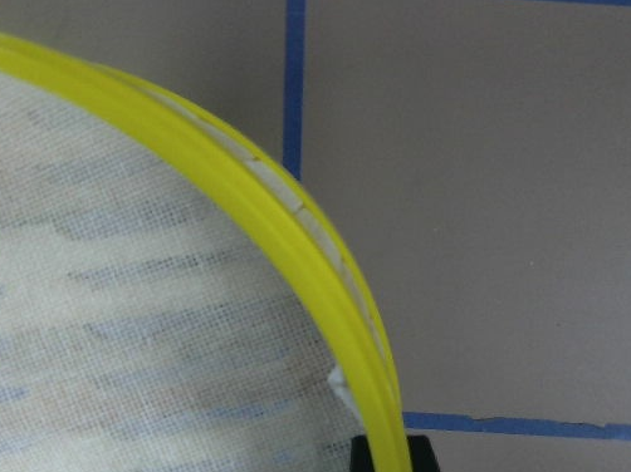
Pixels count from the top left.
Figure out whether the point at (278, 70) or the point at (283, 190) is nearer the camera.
point at (283, 190)
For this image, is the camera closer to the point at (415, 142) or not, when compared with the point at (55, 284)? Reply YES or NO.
NO
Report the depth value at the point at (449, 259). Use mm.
314
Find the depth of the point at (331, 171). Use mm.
313
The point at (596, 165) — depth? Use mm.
303
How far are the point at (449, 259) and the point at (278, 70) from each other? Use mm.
136
